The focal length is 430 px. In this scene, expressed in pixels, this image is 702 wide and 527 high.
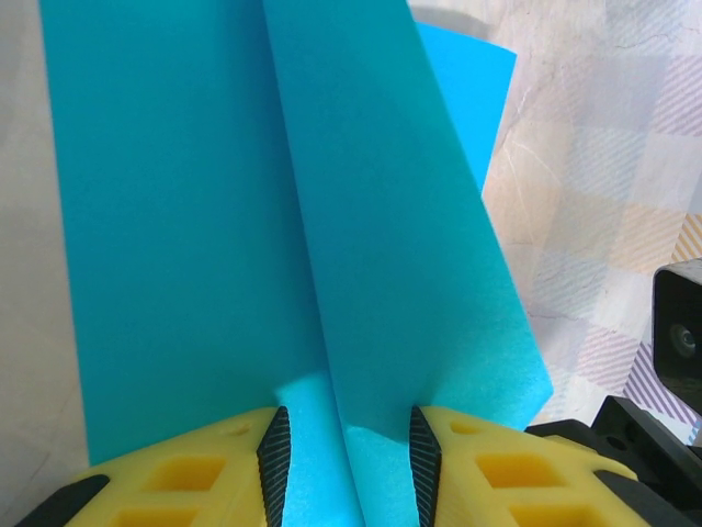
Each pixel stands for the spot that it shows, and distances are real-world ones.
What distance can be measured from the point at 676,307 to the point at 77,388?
0.476 ft

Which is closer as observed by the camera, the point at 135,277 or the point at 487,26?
the point at 135,277

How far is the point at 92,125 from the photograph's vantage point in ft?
0.17

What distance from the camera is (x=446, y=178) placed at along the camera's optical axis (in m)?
0.08

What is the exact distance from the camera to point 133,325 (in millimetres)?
64

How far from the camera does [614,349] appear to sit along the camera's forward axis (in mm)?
387

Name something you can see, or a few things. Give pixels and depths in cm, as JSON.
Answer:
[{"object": "paper", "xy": [362, 220], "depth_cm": 7.9}]

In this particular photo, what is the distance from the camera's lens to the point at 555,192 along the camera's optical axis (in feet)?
0.55

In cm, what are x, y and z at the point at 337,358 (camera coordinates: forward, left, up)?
(8.8, 0.2, -1.9)

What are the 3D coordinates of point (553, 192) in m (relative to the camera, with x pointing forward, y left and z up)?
(0.166, -0.081, 0.028)

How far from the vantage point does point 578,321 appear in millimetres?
257

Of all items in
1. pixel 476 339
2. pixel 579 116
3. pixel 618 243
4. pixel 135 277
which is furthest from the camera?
pixel 618 243

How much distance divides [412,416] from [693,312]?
0.09 metres

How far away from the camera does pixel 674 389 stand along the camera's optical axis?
5.15 inches

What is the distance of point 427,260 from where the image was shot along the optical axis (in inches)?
3.35

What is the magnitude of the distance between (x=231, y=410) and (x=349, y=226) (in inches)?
1.62

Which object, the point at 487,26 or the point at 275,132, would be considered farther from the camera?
the point at 487,26

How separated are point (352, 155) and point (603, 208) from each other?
20.0 cm
